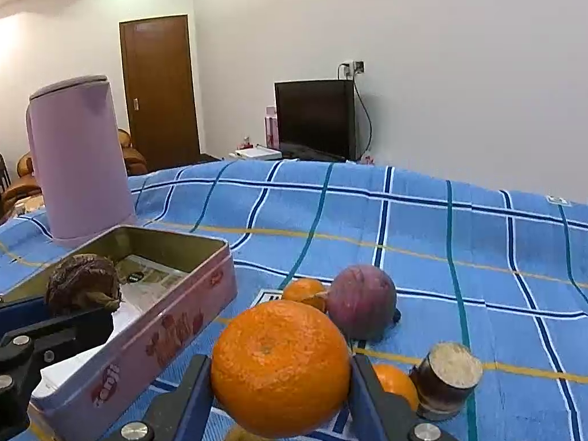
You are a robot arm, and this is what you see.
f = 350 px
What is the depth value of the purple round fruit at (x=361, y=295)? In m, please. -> I'd estimate 0.227 metres.
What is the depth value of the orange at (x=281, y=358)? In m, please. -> I'd estimate 0.101 metres.
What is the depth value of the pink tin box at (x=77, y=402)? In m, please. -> I'd estimate 0.162 metres.
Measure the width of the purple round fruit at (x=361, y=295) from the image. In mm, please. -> Looks like 47 millimetres.
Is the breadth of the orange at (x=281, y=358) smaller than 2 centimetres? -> No
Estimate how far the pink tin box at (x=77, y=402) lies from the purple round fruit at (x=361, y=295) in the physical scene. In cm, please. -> Somewhere around 18.5 centimetres.
